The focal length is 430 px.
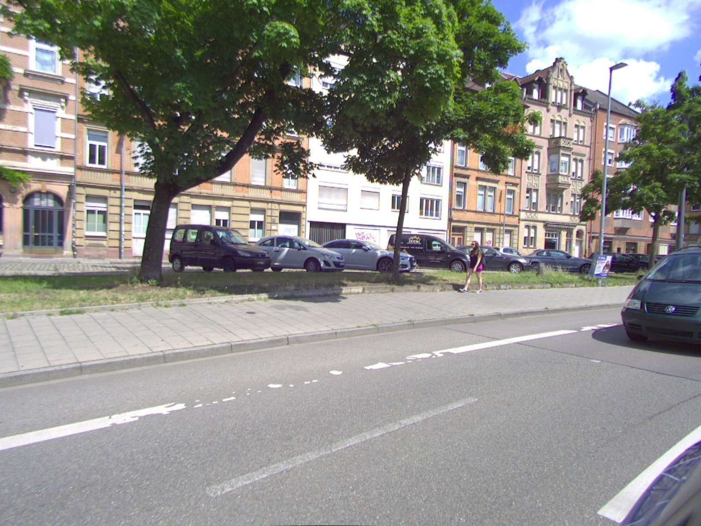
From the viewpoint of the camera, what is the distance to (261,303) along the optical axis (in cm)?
943

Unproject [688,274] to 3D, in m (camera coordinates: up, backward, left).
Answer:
(-0.21, -9.23, -6.82)

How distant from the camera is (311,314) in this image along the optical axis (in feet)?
28.7

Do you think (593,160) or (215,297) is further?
(593,160)

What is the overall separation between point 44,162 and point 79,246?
14.4 feet

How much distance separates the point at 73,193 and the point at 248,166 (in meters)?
10.0

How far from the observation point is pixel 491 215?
40.0 meters

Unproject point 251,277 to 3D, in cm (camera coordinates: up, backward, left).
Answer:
(-41, -1283, 295)

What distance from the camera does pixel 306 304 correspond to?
9.77 m

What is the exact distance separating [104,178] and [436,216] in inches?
978

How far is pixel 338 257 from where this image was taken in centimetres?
1661

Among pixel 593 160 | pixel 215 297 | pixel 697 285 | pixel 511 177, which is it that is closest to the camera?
pixel 697 285

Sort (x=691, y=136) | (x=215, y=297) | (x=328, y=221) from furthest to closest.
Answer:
1. (x=328, y=221)
2. (x=691, y=136)
3. (x=215, y=297)

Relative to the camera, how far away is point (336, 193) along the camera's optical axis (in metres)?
31.4

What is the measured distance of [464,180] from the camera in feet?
126

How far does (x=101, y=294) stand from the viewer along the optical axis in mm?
8495

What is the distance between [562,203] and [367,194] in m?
24.1

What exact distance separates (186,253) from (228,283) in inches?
222

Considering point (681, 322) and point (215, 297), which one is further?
point (215, 297)

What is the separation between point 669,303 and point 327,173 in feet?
82.5

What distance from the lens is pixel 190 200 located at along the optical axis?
25.6m

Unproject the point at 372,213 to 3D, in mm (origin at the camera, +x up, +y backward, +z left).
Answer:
(3597, -33097, -1643)
